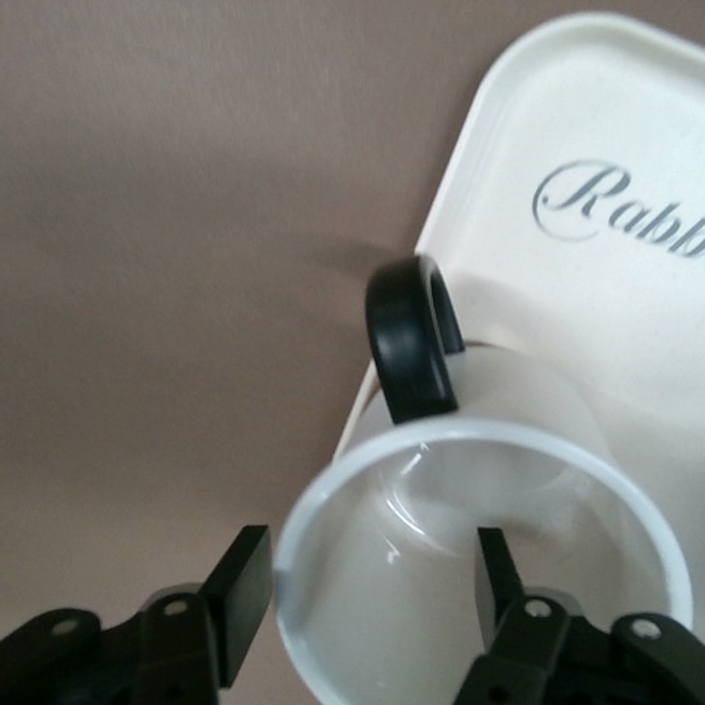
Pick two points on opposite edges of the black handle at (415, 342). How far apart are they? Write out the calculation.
Actual size ≈ 3.7 cm
Edge pixels: (392, 262), (437, 415)
Size in pixels = sqrt((437 - 392)^2 + (415 - 262)^2) = 159 px
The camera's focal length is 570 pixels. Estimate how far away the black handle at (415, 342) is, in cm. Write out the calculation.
Depth = focal length * actual size / size in pixels = 570 * 3.7 / 159 = 13.3 cm
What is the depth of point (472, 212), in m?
0.186
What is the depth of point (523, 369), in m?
0.178
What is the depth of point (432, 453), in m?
0.207
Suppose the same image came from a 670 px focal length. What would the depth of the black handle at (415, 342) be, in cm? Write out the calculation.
Depth = focal length * actual size / size in pixels = 670 * 3.7 / 159 = 15.6 cm
